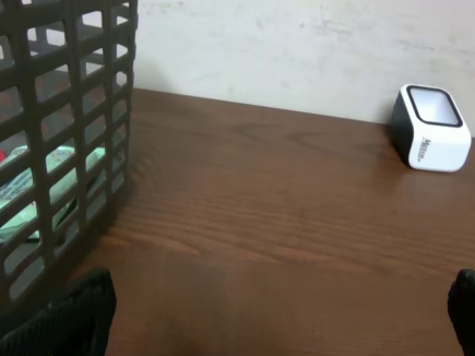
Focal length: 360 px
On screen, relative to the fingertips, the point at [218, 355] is lower.
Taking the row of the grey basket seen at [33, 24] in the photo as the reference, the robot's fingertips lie below it.
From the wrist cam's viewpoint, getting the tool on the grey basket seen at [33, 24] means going up.
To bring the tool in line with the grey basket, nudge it left.
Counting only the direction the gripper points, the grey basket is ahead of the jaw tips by 8cm.
